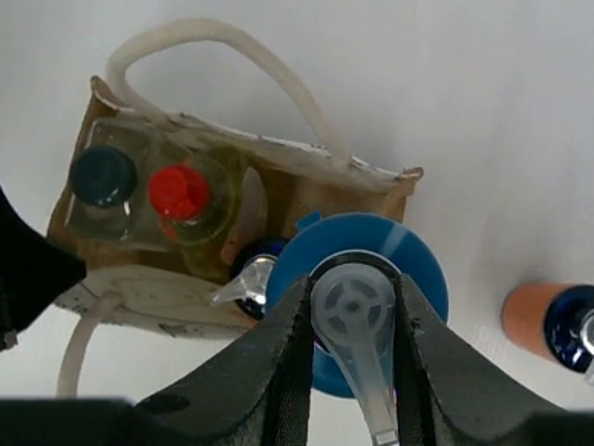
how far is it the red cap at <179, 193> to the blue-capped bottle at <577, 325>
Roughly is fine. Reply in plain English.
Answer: Best guess: 24 cm.
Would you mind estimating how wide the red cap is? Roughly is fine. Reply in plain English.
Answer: That'd be about 3 cm.
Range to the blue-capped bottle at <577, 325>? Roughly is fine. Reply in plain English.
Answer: I'd say 36 cm.
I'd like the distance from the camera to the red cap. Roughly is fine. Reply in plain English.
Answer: It's about 31 cm away.
